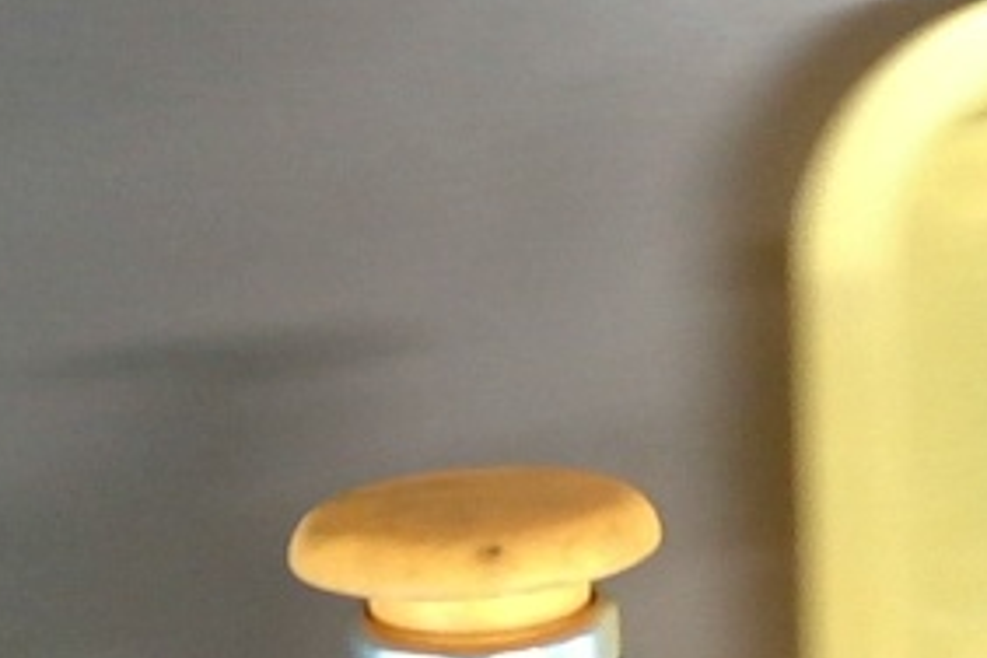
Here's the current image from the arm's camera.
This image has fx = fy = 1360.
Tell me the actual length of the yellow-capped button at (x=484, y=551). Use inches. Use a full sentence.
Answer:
The true length of the yellow-capped button at (x=484, y=551), not its pixel size, is 1.4 in.
